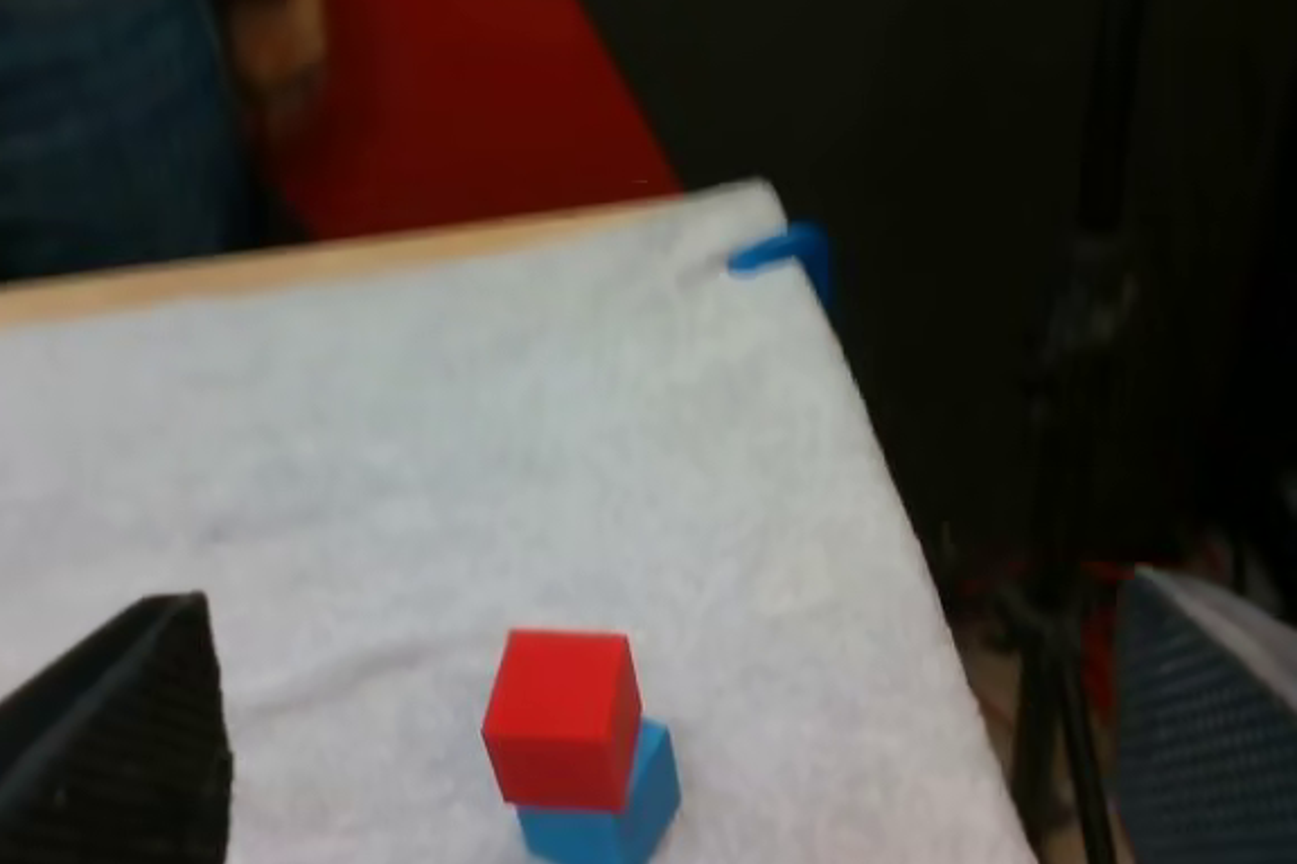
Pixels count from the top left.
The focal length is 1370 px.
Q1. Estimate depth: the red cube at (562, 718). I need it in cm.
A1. 41.6 centimeters

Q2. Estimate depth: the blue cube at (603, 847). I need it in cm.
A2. 44.1 centimeters

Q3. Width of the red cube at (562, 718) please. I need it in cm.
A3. 5.1 centimeters

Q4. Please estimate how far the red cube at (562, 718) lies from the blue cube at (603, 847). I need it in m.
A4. 0.055 meters

